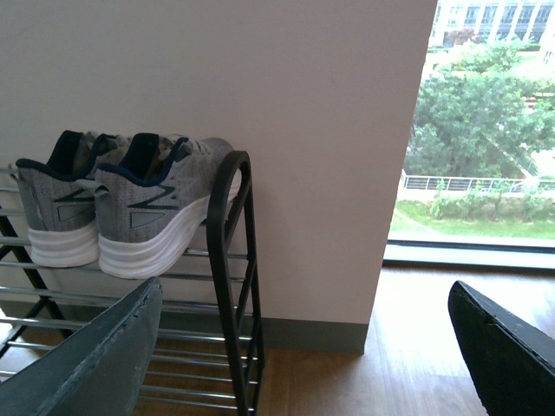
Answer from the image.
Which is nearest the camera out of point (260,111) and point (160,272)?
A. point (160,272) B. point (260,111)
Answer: A.
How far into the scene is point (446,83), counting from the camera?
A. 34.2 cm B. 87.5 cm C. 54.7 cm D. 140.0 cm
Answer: B.
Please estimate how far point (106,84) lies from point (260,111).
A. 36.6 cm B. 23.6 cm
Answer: B.
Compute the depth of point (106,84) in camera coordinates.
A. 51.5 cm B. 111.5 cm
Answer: A.
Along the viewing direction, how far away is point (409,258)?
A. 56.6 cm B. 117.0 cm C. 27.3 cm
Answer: B.
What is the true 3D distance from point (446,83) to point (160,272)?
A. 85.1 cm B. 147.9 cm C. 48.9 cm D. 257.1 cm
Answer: A.
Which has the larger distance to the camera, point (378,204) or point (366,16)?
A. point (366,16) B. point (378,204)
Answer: B.
